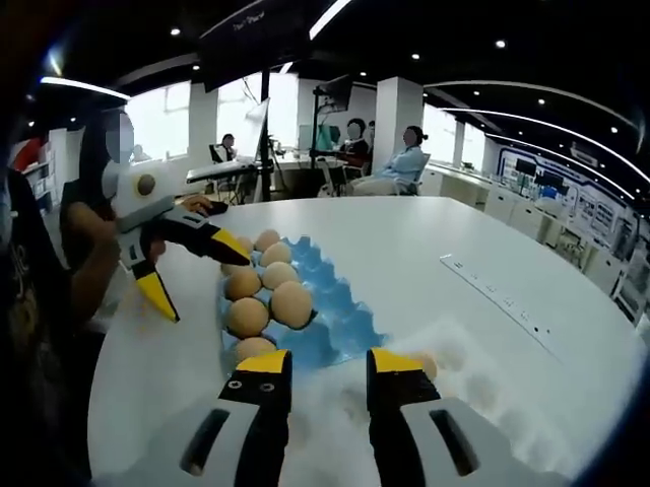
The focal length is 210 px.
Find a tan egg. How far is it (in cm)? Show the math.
Position in the image: (291, 304)
Opposite edges: (291, 281), (291, 327)
Apparent size = 327 − 281 = 46 px
Real size ≈ 4.4 cm
Distance from the camera = focal length × real size ÷ apparent size = 210 × 4.4 ÷ 46 = 20.1 cm
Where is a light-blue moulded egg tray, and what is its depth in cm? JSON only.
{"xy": [339, 334], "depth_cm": 19.1}
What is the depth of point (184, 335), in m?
0.19
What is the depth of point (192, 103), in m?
2.95
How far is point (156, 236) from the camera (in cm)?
18.7
